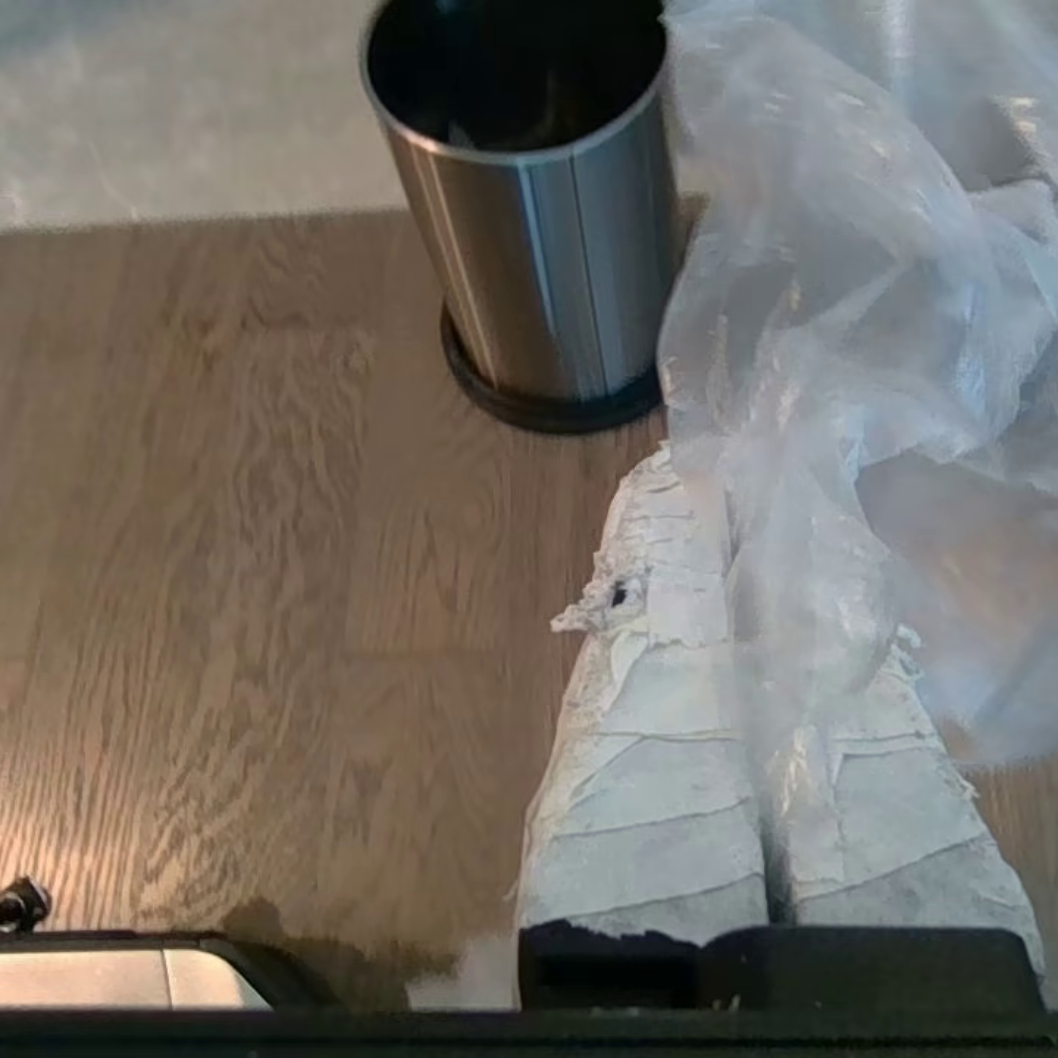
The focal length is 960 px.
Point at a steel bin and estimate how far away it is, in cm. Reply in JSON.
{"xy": [532, 193], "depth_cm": 56.5}
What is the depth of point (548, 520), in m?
0.773
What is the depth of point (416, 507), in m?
0.784
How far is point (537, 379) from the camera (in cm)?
76.0
